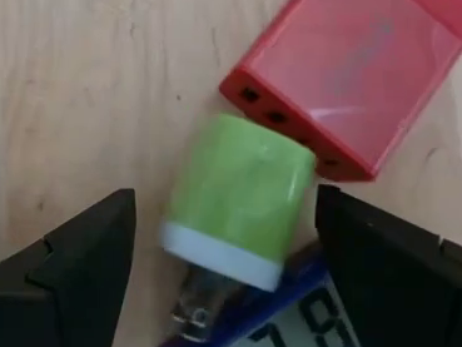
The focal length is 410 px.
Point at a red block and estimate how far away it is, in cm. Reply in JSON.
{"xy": [338, 75], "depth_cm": 9.9}
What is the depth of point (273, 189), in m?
0.09
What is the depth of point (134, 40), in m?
0.12
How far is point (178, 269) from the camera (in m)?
0.11
